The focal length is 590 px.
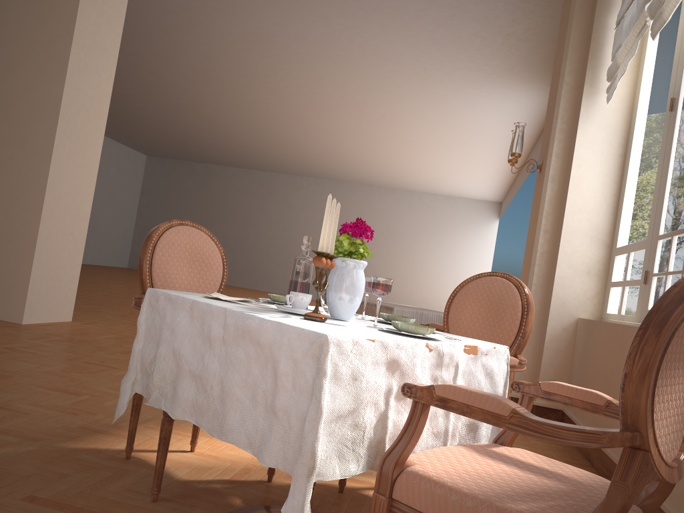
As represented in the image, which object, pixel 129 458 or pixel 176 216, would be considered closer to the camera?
pixel 129 458

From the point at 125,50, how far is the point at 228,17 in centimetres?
295

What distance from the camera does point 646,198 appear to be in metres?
3.60

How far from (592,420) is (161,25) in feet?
25.7

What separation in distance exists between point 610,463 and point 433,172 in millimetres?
13260

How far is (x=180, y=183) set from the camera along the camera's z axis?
20539 millimetres

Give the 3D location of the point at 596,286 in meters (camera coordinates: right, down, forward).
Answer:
(1.80, 0.16, 4.19)

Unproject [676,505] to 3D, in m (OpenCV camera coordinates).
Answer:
(1.21, 0.87, 2.14)

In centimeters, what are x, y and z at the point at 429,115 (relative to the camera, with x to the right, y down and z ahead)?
(160, -269, 1078)

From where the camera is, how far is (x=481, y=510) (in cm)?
110

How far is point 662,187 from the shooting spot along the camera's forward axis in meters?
3.32

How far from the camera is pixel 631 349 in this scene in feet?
3.31

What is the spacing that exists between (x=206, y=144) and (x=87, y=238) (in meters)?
4.91

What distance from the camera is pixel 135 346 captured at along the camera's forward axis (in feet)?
5.67

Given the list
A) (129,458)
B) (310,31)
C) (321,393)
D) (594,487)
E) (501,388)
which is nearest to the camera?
(321,393)

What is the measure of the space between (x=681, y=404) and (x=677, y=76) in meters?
2.83

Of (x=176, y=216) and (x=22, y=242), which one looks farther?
(x=176, y=216)

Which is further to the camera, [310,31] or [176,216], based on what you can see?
[176,216]

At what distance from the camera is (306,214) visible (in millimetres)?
19678

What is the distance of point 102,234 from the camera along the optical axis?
62.2ft

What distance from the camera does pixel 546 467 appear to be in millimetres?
1402

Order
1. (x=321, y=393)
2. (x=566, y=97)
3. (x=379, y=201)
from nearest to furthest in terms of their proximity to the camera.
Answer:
(x=321, y=393), (x=566, y=97), (x=379, y=201)

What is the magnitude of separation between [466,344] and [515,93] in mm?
8212
